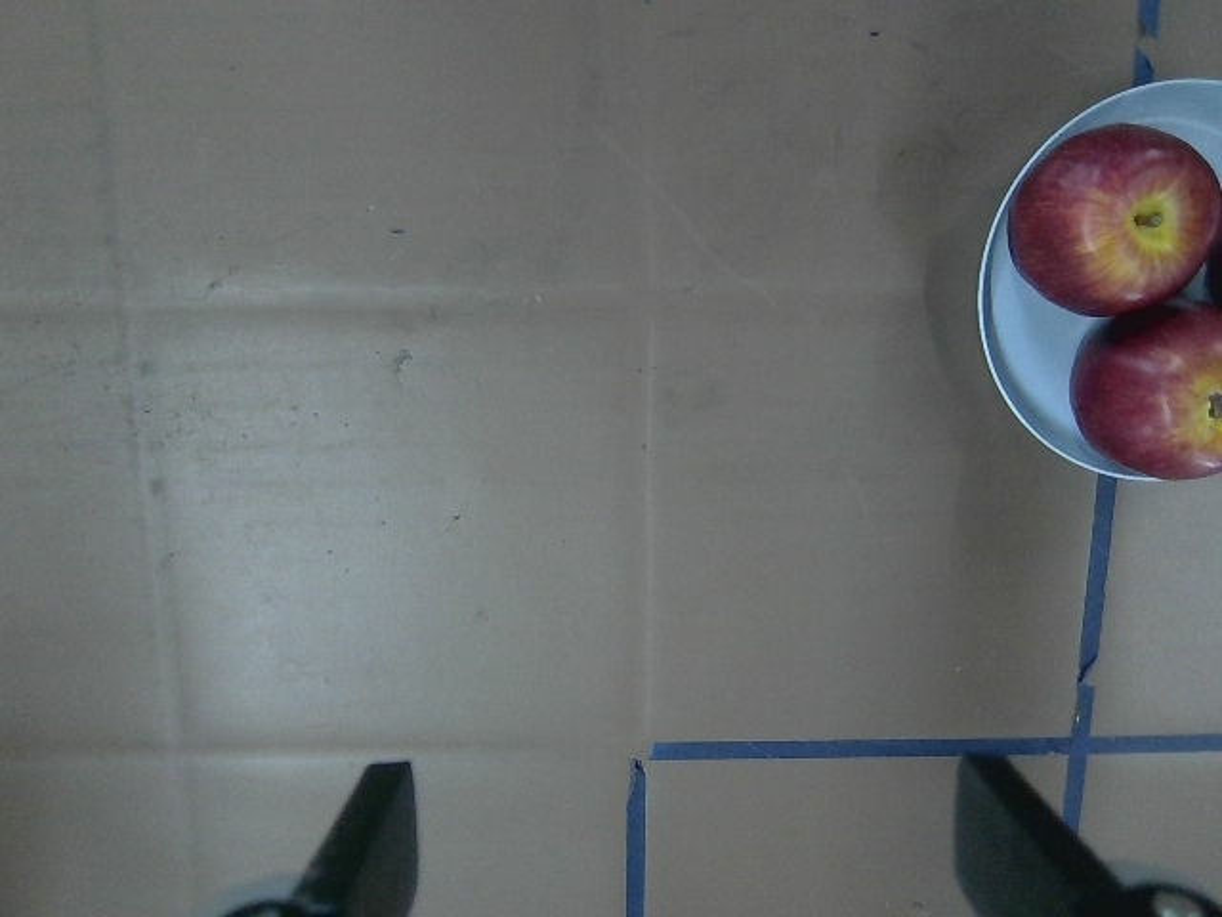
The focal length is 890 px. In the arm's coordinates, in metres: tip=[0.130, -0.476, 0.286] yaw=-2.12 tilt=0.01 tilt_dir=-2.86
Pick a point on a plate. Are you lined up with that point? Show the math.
Plate: pixel (1033, 335)
Going straight down, the gripper lands at: (634, 504)
Gap right in the picture: about 0.194 m
Gap up in the picture: about 0.079 m
Picture right, in the arm's axes = (cos(yaw), sin(yaw)) = (cos(-2.12), sin(-2.12)) = (-0.522, -0.853)
Picture up, in the arm's axes = (-sin(yaw), cos(yaw)) = (0.853, -0.522)
Move = gap right * picture right + gap up * picture up = 0.194 * (-0.522, -0.853) + 0.079 * (0.853, -0.522) = (-0.034, -0.207) m
Target = tip + move = (0.130, -0.476) + (-0.034, -0.207) = (0.096, -0.683) m
Distance to move = sqrt((-0.034)^2 + (-0.207)^2) = 0.210 m
Lined up (within 0.02 m)? 0.210 >= 0.02, so no
